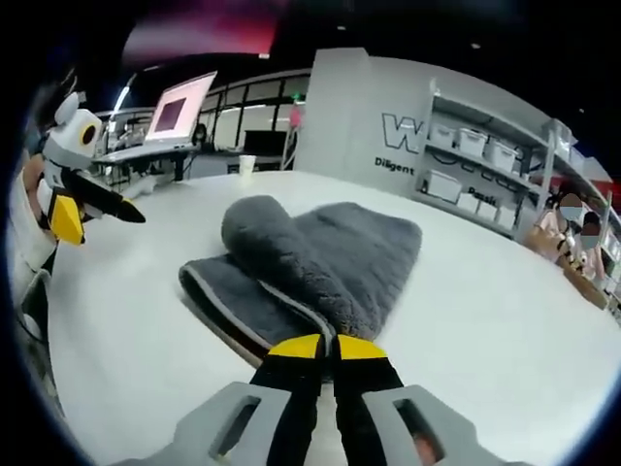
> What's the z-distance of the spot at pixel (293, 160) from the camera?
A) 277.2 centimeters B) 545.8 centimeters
A) 277.2 centimeters
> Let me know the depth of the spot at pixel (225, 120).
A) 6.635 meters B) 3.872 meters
B) 3.872 meters
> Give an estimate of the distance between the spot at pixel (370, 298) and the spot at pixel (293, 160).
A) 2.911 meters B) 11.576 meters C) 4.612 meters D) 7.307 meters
A) 2.911 meters
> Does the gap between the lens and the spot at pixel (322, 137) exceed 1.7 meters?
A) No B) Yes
B) Yes
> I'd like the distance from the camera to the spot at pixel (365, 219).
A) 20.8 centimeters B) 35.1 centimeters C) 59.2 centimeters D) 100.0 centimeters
B) 35.1 centimeters
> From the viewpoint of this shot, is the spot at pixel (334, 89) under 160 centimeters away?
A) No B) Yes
A) No
